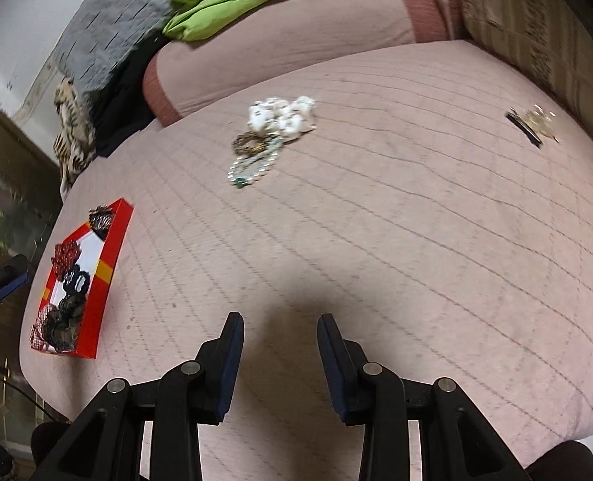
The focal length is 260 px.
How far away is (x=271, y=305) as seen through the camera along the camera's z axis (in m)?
0.19

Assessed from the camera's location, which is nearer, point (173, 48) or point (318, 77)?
point (318, 77)

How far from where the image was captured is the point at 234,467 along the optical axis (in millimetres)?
128

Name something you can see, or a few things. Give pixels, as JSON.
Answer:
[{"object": "small gold hair clip", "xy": [532, 125]}]

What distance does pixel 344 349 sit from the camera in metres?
0.09

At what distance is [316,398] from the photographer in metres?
0.14

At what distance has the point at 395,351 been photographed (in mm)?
142

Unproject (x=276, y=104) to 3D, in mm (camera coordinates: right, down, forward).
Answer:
(-24, -180, 301)

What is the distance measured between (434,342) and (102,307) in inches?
14.70

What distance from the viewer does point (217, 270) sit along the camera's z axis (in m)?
0.23

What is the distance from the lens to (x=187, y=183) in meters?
0.34

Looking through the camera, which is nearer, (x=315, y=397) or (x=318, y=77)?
(x=315, y=397)

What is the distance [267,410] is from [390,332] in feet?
0.33

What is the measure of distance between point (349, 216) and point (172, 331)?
19.3 centimetres

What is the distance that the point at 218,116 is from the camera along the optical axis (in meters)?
0.44

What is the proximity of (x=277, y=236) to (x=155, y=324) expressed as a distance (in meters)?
0.15

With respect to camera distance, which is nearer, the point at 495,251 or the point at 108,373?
the point at 495,251

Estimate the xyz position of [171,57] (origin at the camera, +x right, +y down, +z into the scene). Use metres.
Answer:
(-0.308, -0.482, 0.472)
